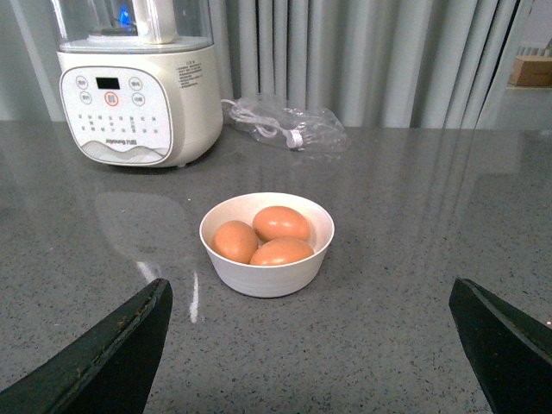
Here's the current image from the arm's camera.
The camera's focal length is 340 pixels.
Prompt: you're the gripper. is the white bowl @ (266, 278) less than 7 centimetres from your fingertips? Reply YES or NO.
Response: NO

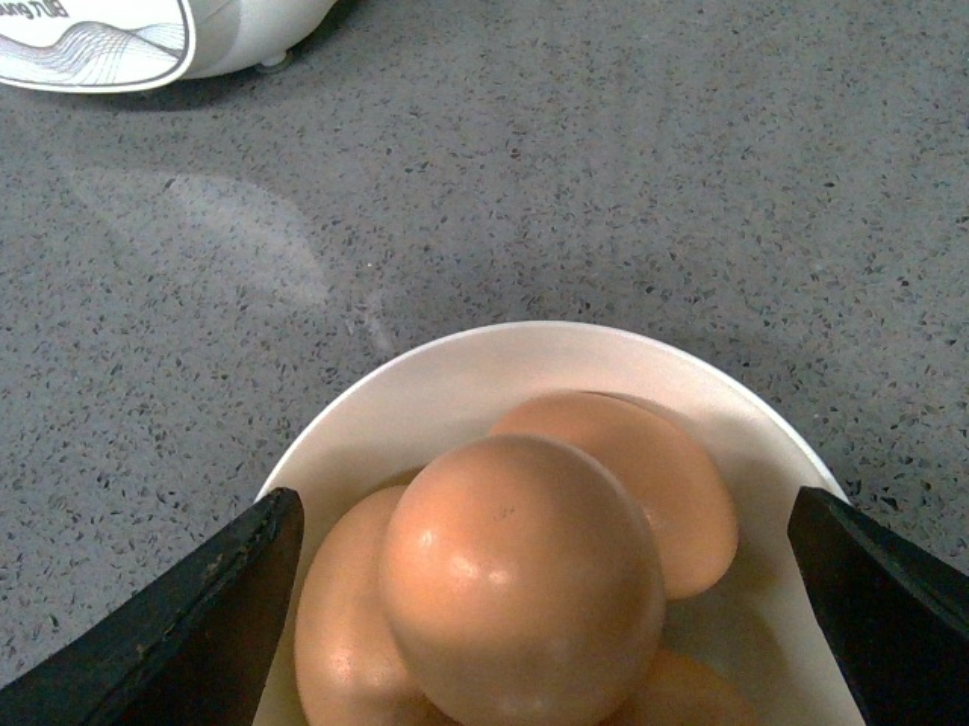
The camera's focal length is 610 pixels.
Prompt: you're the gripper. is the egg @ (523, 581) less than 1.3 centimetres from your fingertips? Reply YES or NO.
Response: NO

